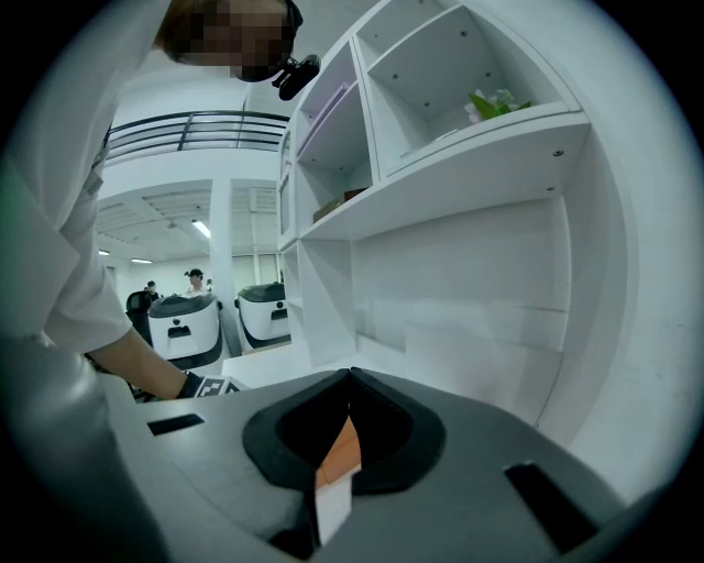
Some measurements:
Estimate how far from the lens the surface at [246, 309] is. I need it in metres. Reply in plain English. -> The camera sees the surface at [246, 309] at a depth of 1.175 metres.
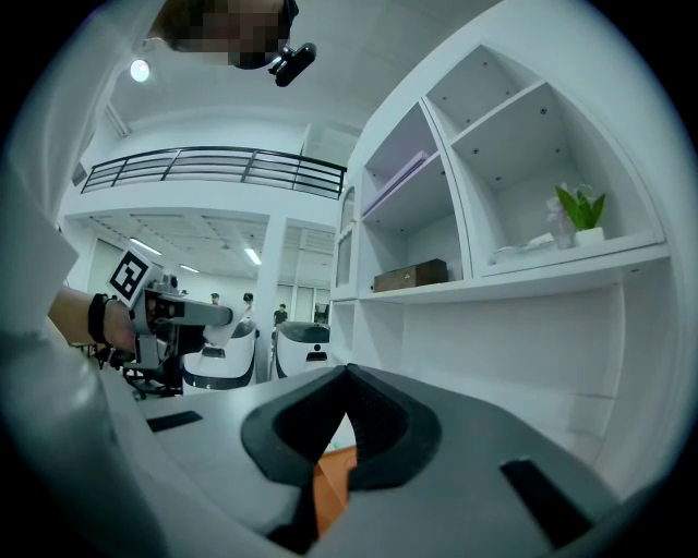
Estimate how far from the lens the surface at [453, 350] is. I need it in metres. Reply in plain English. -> The camera sees the surface at [453, 350] at a depth of 0.496 metres.
